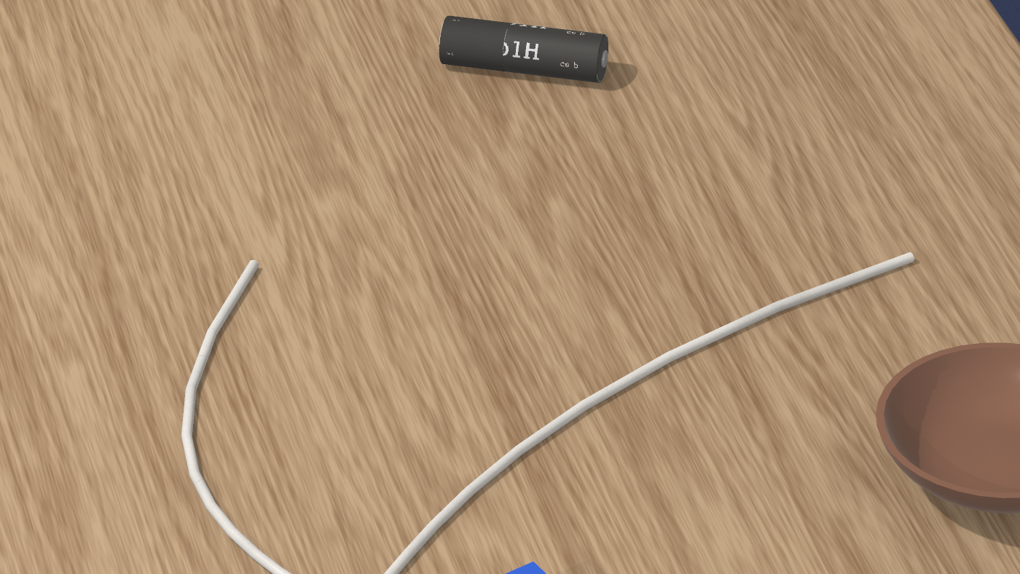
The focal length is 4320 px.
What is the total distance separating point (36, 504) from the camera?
5.332 feet

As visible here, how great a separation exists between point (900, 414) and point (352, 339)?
0.223 m

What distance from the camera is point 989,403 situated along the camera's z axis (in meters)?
1.649

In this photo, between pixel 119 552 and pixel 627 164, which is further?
pixel 627 164

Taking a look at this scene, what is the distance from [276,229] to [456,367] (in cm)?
12.2

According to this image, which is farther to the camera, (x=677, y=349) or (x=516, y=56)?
(x=516, y=56)

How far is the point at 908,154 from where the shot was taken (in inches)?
70.80

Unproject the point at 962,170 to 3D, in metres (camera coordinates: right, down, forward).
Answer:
(0.187, -0.048, 1.788)

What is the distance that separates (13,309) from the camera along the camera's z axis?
1.726 meters

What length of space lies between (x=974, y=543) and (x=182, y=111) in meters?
0.431

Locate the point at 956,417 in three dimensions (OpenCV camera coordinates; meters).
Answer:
(0.170, 0.050, 1.645)

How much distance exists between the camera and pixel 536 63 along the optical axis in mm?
1841

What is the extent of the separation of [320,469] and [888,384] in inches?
8.55

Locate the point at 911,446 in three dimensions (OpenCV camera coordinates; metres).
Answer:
(0.151, 0.060, 1.626)

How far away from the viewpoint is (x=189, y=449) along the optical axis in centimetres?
164.3

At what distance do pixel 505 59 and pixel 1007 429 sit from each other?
1.040 ft

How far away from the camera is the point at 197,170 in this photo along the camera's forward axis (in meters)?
1.802

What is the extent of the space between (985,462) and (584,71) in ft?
0.992

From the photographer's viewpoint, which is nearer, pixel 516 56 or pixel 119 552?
pixel 119 552

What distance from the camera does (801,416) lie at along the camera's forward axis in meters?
1.657

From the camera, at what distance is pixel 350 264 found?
1.745m
